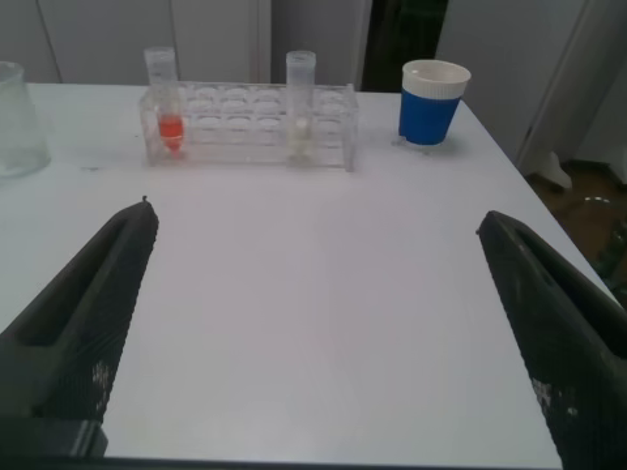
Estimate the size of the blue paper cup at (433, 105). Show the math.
True size ~ 10.2 cm
Opposite edges: (431, 143), (437, 60)
Size in pixels = sqrt((437 - 431)**2 + (143 - 60)**2) = 83 px
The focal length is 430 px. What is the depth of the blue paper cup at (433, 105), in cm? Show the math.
Depth = focal length * true size / size in pixels = 430 * 10.2 / 83 = 52.8 cm
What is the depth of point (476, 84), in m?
1.498
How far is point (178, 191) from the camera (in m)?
0.452
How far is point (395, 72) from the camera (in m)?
2.645
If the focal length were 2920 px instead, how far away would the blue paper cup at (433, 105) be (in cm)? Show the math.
Depth = focal length * true size / size in pixels = 2920 * 10.2 / 83 = 358.8 cm
